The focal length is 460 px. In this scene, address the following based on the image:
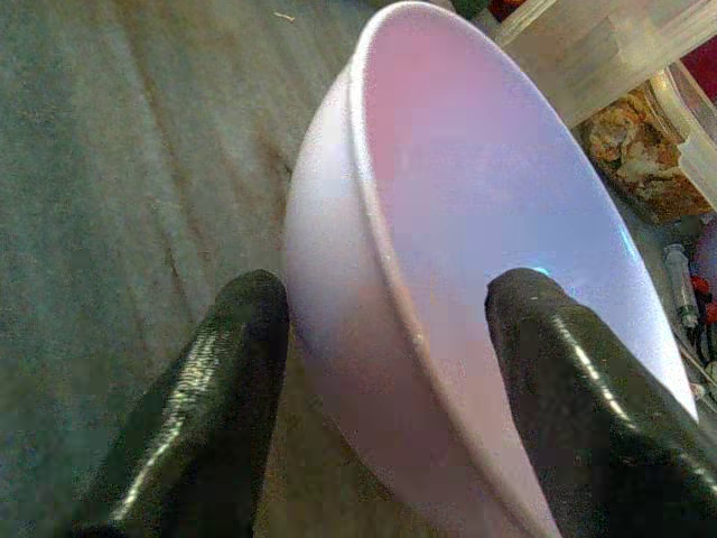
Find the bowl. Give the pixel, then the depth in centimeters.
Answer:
[471,224], 18.9 centimeters

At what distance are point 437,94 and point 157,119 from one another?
0.313 feet

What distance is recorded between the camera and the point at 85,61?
122 millimetres

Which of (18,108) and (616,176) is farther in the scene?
(616,176)

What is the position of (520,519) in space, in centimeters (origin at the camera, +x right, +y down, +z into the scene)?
(2.4, 3.9, 6.8)

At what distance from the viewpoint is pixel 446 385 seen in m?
0.067

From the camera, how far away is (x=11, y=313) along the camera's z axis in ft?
0.292

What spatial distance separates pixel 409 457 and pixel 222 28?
153 millimetres

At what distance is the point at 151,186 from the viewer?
0.118 meters

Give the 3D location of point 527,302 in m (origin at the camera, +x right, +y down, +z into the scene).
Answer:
(0.030, 0.007, 0.081)

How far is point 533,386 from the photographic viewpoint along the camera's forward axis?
7.6 cm

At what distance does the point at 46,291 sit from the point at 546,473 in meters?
0.102

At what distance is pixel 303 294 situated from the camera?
0.303ft

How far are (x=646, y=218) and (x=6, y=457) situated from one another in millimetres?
430

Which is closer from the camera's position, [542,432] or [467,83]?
[542,432]

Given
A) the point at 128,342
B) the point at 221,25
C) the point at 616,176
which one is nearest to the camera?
the point at 128,342

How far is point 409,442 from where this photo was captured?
2.96 inches

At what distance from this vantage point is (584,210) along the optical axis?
0.194m
